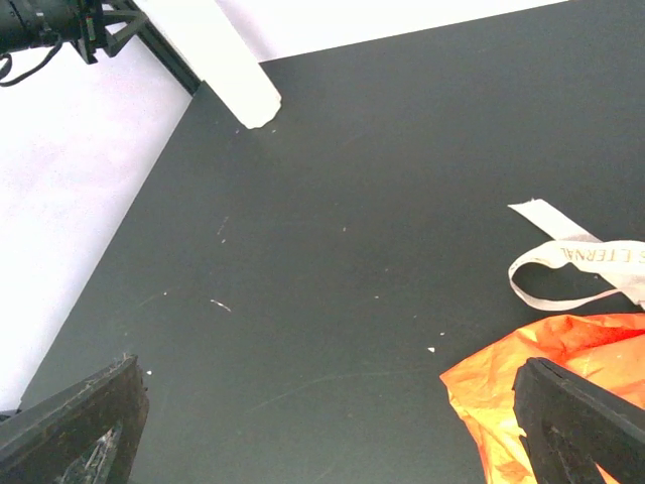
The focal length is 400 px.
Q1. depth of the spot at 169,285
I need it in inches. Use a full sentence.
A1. The estimated depth of the spot at 169,285 from the camera is 22.7 inches.

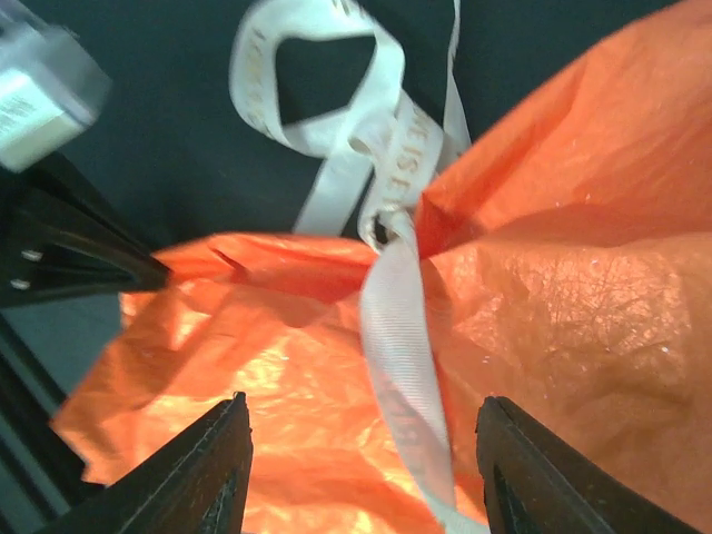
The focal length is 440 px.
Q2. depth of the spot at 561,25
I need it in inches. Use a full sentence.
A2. The estimated depth of the spot at 561,25 from the camera is 9.0 inches.

